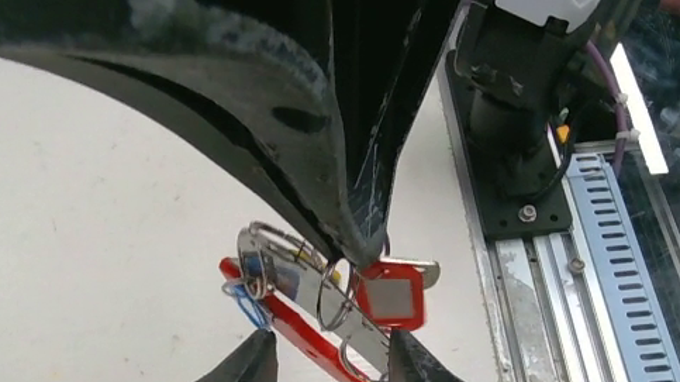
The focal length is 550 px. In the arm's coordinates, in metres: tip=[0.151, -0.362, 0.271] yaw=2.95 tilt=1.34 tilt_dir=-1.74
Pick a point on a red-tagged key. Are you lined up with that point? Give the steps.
Red-tagged key: pixel (392, 288)
Going straight down, the gripper lands at: (334, 340)
Gap right in the picture ≈ 0.017 m
Gap up in the picture ≈ 0.020 m
Picture right, in the arm's axes = (cos(yaw), sin(yaw)) = (cos(2.95), sin(2.95)) = (-0.982, 0.190)
Picture up, in the arm's axes = (-sin(yaw), cos(yaw)) = (-0.190, -0.982)
Move = gap right * picture right + gap up * picture up = 0.017 * (-0.982, 0.190) + 0.020 * (-0.190, -0.982) = (-0.020, -0.016) m
New position = tip + move = (0.151, -0.362) + (-0.020, -0.016) = (0.131, -0.378) m
Distance to move = sqrt((-0.020)^2 + (-0.016)^2) = 0.026 m
Lined up (within 0.02 m)? 0.026 >= 0.02, so no
